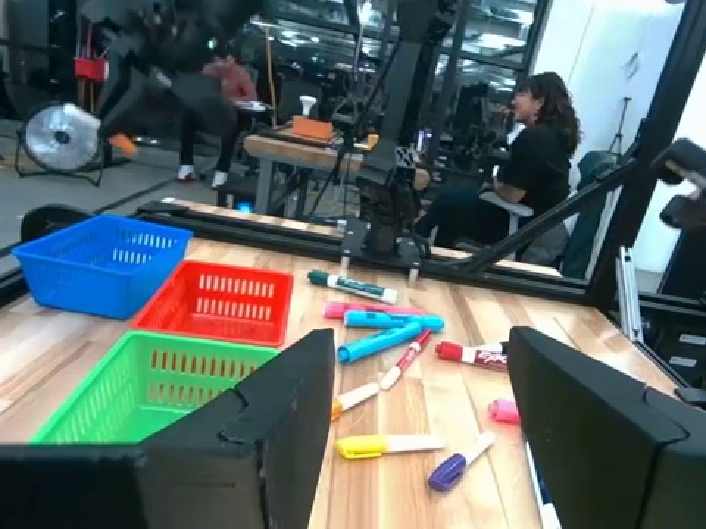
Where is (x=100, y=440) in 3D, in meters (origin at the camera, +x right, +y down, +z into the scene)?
(-0.158, 0.111, 0.307)

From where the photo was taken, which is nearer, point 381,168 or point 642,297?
point 381,168

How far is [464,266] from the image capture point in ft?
2.463

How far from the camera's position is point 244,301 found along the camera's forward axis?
51.1 centimetres

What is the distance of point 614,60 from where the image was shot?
11.527 feet

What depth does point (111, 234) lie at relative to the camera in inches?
22.97

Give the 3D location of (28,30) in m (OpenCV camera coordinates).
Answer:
(-2.598, -1.884, 3.979)

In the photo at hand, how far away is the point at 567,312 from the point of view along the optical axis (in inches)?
27.66

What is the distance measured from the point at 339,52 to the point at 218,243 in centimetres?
340.9

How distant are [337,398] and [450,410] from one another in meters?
0.106

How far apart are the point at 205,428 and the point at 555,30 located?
13.846 feet

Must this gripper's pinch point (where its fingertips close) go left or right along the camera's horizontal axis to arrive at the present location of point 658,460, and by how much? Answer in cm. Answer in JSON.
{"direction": "right", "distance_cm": 2.1}

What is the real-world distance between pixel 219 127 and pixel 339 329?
0.243m

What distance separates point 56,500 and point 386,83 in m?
0.675

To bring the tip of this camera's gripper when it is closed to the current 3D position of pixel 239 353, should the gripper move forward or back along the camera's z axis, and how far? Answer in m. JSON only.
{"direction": "forward", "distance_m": 0.247}

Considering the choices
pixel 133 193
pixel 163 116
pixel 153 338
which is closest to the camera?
pixel 153 338

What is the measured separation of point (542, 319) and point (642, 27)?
12.523 ft

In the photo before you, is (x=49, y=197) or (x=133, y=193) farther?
(x=133, y=193)

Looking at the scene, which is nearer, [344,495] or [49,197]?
[344,495]

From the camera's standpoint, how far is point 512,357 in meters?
0.102

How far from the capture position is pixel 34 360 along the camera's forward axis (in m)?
0.396

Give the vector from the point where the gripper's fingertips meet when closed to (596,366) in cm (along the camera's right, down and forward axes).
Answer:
(2.6, -0.2, -2.8)

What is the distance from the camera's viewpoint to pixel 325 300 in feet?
1.977

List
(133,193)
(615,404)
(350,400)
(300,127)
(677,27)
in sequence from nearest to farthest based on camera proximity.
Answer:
(615,404) < (350,400) < (677,27) < (300,127) < (133,193)

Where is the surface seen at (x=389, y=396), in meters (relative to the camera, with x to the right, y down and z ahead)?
(0.033, 0.119, 0.430)

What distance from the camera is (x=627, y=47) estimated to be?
11.387 ft

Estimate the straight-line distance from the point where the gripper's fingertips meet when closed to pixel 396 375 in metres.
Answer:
0.359
